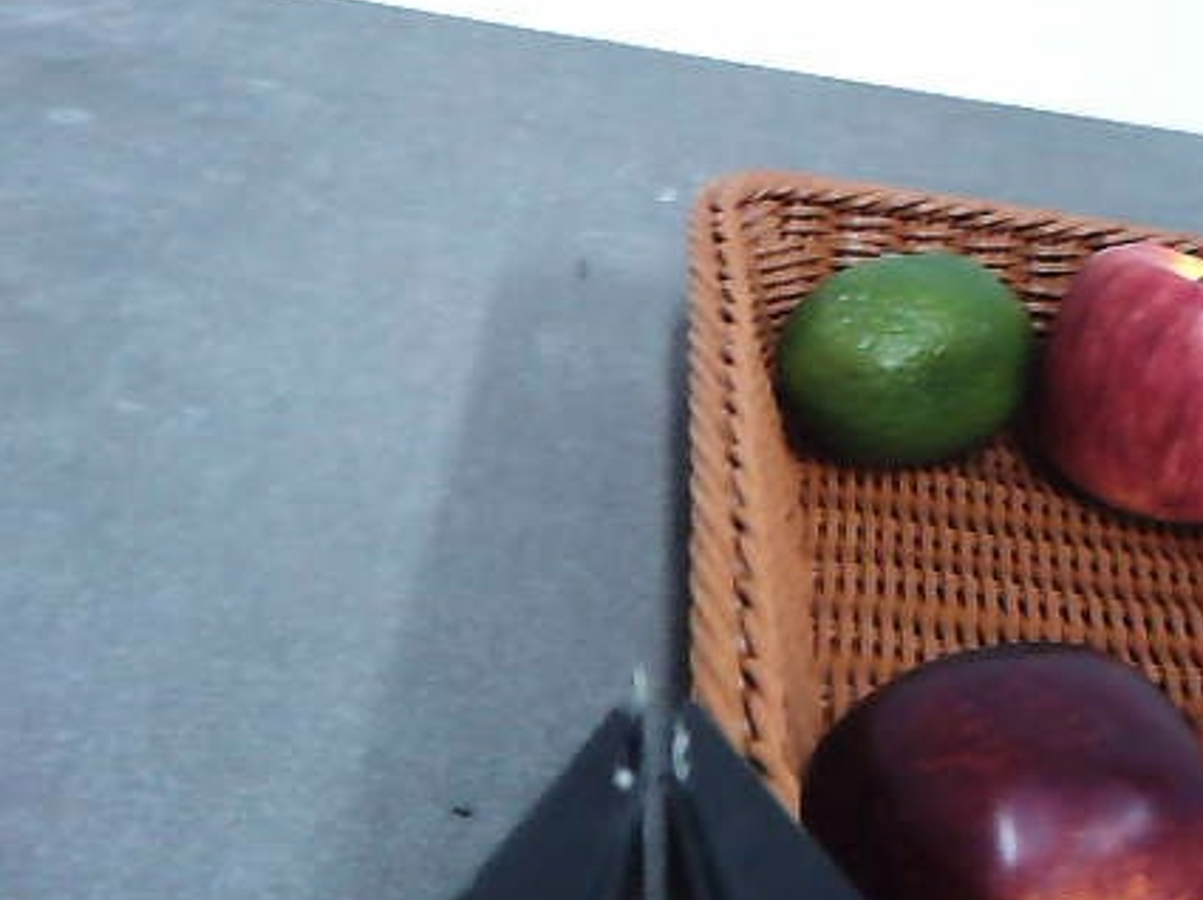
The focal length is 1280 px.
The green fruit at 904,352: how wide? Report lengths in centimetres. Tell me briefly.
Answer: Looks like 7.0 centimeters.
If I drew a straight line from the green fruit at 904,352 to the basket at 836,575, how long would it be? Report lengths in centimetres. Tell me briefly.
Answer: Just about 6.1 centimeters.
